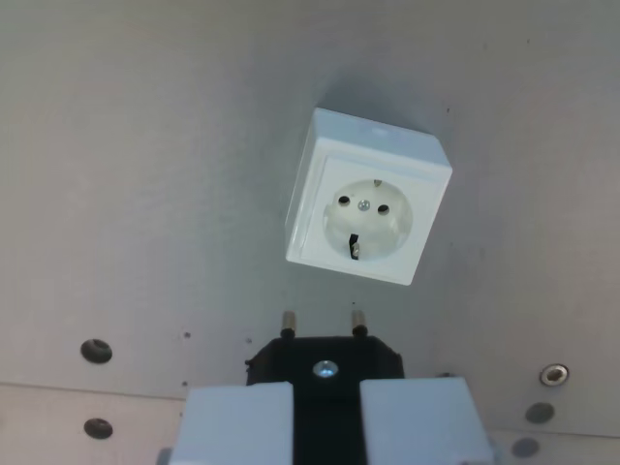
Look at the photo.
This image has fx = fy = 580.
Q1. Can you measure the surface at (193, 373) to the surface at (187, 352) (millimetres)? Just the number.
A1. 16

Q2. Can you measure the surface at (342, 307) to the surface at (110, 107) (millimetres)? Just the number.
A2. 161

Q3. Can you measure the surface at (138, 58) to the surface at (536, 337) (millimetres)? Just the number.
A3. 262

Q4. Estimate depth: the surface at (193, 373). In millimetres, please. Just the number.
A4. 359

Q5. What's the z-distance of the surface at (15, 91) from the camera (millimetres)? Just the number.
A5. 287

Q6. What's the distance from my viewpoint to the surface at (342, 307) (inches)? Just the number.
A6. 13.3

